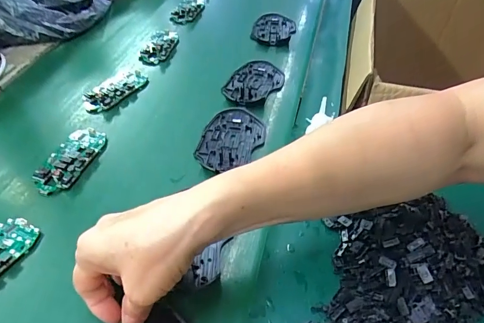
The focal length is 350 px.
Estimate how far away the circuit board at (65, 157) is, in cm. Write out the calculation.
Edge pixels: (98, 131), (40, 193)
Actual span ~ 9.4 cm
Span in pixels = sqrt((98 - 40)**2 + (193 - 131)**2) = 85 px
Depth = focal length * actual span / span in pixels = 350 * 9.4 / 85 = 38.7 cm
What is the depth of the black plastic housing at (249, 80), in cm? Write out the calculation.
Edge pixels: (227, 99), (277, 67)
Actual span ~ 8.5 cm
Span in pixels = sqrt((277 - 227)**2 + (99 - 67)**2) = 59 px
Depth = focal length * actual span / span in pixels = 350 * 8.5 / 59 = 50.4 cm
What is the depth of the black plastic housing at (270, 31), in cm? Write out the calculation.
Edge pixels: (251, 29), (296, 29)
Actual span ~ 7.8 cm
Span in pixels = 296 - 251 = 45 px
Depth = focal length * actual span / span in pixels = 350 * 7.8 / 45 = 60.7 cm
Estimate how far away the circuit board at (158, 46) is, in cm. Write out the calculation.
Edge pixels: (173, 31), (146, 64)
Actual span ~ 6.8 cm
Span in pixels = sqrt((173 - 146)**2 + (64 - 31)**2) = 43 px
Depth = focal length * actual span / span in pixels = 350 * 6.8 / 43 = 55.3 cm
